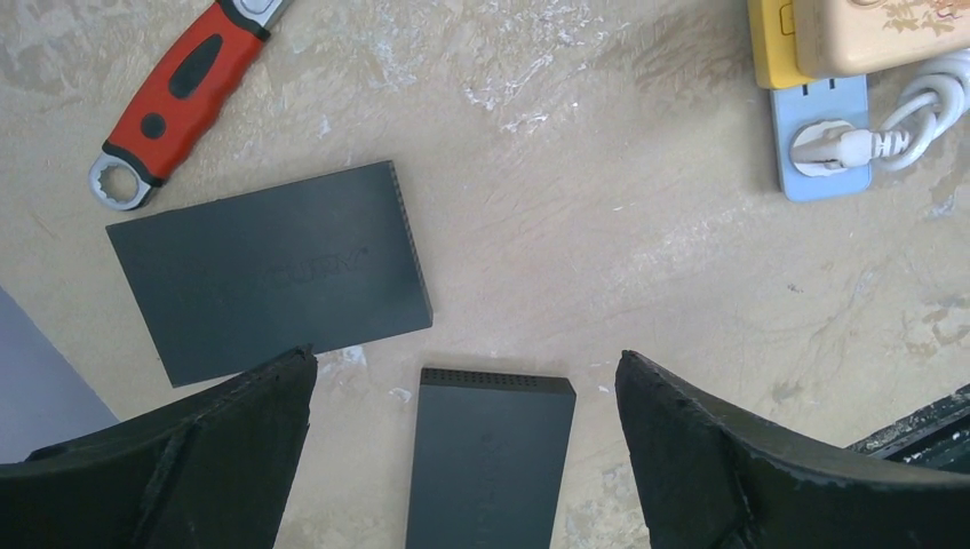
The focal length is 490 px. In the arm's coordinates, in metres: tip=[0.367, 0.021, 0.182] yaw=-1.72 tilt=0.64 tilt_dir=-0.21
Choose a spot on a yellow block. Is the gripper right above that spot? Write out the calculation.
Yellow block: pixel (779, 74)
Going straight down, the gripper lands at: (464, 263)
Error right in the image ~ 0.149 m
Error up in the image ~ 0.102 m
Image right, in the arm's axes = (cos(yaw), sin(yaw)) = (cos(-1.72), sin(-1.72)) = (-0.149, -0.989)
Image up, in the arm's axes = (-sin(yaw), cos(yaw)) = (0.989, -0.149)
Move = error right * image right + error up * image up = 0.149 * (-0.149, -0.989) + 0.102 * (0.989, -0.149) = (0.079, -0.163) m
New position = tip + move = (0.367, 0.021) + (0.079, -0.163) = (0.446, -0.142) m
Distance to move = sqrt(0.079**2 + (-0.163)**2) = 0.181 m
Lined up (within 0.02 m)? 0.181 >= 0.02, so no
